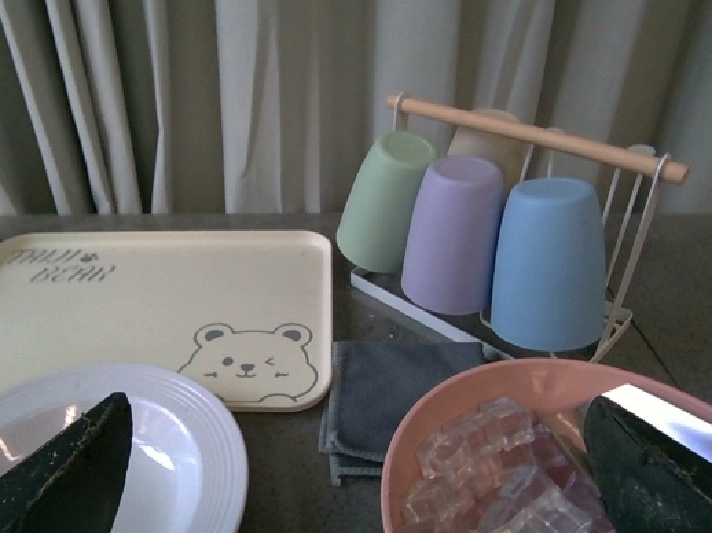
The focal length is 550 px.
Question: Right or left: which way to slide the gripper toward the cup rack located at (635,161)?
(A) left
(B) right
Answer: B

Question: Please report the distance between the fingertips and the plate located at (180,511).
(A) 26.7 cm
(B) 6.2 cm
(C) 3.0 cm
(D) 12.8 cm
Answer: A

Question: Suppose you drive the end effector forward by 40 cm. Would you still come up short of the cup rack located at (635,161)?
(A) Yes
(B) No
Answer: B

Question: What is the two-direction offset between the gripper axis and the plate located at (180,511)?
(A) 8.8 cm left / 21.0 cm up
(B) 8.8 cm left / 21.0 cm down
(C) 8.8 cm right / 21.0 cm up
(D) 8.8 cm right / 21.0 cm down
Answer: B

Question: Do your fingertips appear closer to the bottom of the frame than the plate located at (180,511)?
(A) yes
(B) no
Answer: B

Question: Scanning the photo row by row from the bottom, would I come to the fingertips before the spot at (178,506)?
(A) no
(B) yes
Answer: A

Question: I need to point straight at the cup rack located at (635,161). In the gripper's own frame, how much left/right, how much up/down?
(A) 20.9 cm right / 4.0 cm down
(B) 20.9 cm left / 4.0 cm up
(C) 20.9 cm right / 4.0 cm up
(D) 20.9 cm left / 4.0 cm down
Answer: A

